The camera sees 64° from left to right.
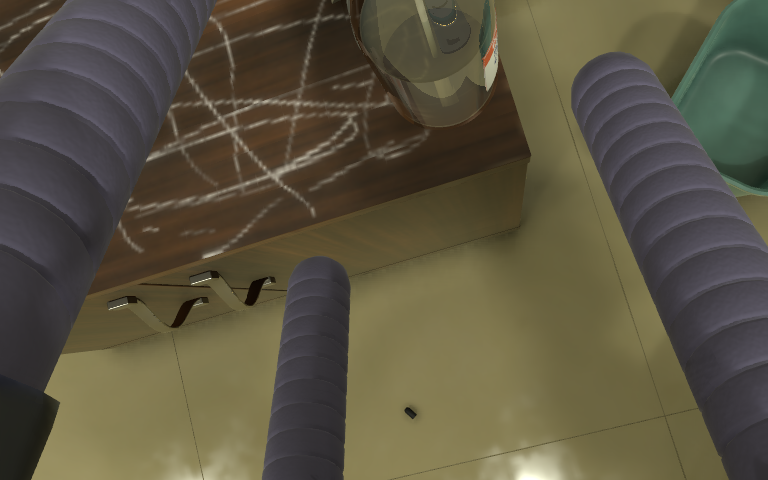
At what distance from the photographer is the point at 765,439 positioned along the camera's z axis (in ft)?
0.215

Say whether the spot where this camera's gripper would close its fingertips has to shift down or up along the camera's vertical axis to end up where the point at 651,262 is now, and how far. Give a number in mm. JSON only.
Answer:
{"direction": "down", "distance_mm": 31}

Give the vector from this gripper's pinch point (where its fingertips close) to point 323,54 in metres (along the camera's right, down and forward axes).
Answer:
(-0.039, -0.099, 0.278)

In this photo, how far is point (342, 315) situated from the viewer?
0.152 m

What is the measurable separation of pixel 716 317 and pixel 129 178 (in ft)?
0.234

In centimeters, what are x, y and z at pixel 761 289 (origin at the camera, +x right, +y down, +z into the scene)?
(4.7, 0.6, 7.6)

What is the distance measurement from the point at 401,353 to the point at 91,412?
46.1 cm

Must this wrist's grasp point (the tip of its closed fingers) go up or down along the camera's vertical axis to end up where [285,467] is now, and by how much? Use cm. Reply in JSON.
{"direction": "down", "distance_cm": 7.3}

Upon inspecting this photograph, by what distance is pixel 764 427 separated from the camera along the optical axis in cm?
6.6

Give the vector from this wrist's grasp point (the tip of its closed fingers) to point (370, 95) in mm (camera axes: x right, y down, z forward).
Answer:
(-7, -69, 269)

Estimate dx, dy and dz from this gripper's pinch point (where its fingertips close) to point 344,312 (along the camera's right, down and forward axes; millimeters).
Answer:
(-8, 46, 16)

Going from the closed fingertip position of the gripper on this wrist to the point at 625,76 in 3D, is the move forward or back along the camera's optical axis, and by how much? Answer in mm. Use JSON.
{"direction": "back", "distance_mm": 24}

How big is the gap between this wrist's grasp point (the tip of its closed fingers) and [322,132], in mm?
279

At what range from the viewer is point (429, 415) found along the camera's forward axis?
778 millimetres

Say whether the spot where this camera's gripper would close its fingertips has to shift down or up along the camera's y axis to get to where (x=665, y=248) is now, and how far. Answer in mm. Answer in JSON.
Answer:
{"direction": "down", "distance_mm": 29}

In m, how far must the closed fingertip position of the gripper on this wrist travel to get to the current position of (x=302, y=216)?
0.275

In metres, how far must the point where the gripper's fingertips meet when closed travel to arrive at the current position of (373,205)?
0.261

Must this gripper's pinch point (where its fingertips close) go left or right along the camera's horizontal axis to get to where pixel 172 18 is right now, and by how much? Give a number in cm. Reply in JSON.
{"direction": "left", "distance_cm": 2.6}

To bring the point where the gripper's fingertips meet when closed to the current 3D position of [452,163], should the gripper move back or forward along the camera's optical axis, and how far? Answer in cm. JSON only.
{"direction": "forward", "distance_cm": 25.3}

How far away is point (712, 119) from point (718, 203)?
75.5 cm
